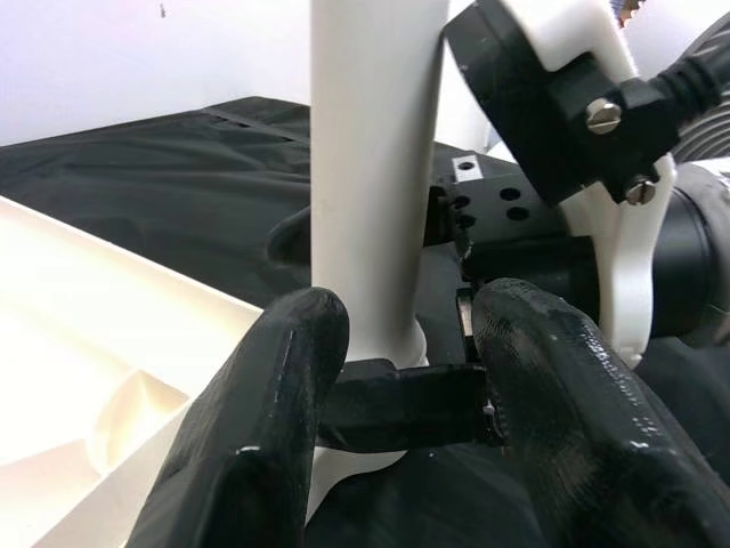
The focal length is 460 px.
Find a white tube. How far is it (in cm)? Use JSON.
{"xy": [376, 48], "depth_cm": 11.4}
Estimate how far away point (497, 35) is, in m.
0.09
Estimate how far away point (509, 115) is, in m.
0.10
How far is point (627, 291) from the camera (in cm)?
11.1
